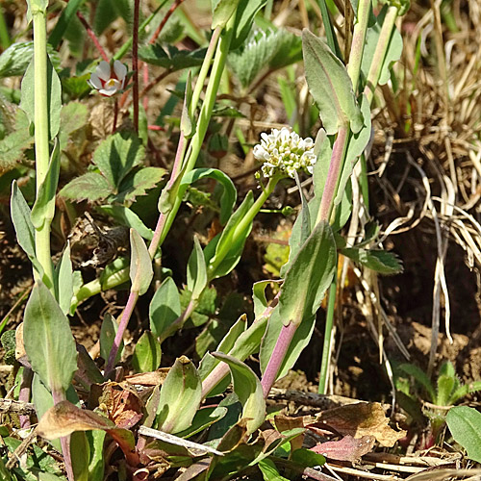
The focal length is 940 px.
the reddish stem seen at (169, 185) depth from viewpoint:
24 cm
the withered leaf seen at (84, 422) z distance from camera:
20 cm
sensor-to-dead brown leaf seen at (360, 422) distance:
24 cm
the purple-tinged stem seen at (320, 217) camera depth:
22 cm
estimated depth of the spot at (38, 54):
22 cm
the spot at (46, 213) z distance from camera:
22 cm
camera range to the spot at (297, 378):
29 cm
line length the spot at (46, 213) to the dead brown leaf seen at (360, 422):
10 cm
